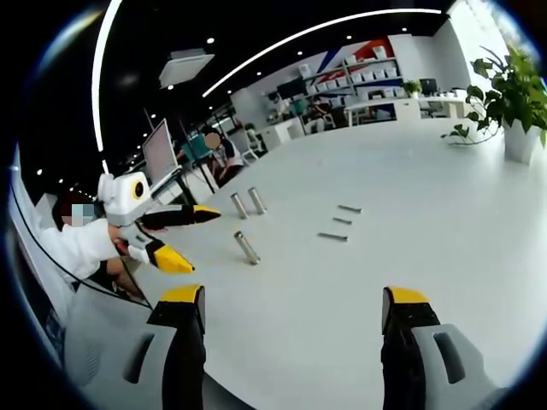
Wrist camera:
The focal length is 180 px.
Q: What's the camera's distance to the spot at column 226, row 202? Roughly is fine.
A: ~0.6 m
Q: How much distance separates the camera from the spot at column 258, row 109? Roughly is fine.
A: ~4.8 m
Q: quick check: the spot at column 279, row 220 or the spot at column 243, row 145 closer to cam?
A: the spot at column 279, row 220
Q: Is the camera more than 4 m away from the spot at column 195, row 173? True or false?
A: false
